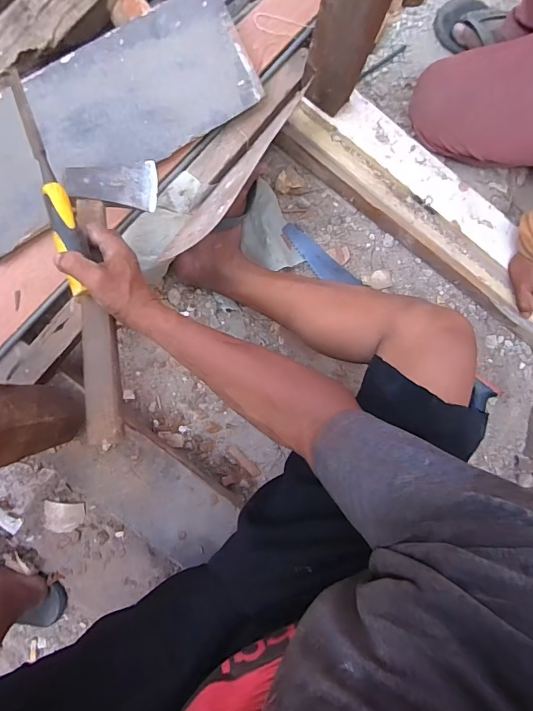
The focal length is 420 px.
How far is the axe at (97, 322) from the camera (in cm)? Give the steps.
Edges: (97, 167), (117, 443)
Actual size across the view ≈ 32.6 cm
Size in the image = √((117 − 97)² + (443 − 167)²) = 277 px
Distance = focal length × actual size / size in the image = 420 × 32.6 / 277 = 49.4 cm
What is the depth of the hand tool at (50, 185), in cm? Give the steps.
Edges: (11, 70), (86, 290)
Actual size across the view ≈ 25.4 cm
Size in the image = √((86 − 11)² + (290 − 70)²) = 232 px
Distance = focal length × actual size / size in the image = 420 × 25.4 / 232 = 46.0 cm
